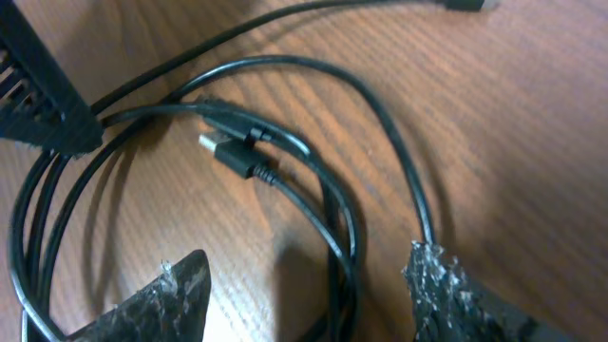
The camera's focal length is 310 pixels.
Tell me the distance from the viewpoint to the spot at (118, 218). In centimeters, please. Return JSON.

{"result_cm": 14.5}

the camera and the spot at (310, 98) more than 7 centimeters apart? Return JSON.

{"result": true}

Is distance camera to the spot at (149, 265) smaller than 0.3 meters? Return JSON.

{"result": true}

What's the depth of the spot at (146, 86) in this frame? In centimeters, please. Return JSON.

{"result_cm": 17.4}

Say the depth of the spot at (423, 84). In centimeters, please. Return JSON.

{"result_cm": 15.2}

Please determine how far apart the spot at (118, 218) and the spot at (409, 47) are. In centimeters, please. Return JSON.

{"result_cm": 16.9}

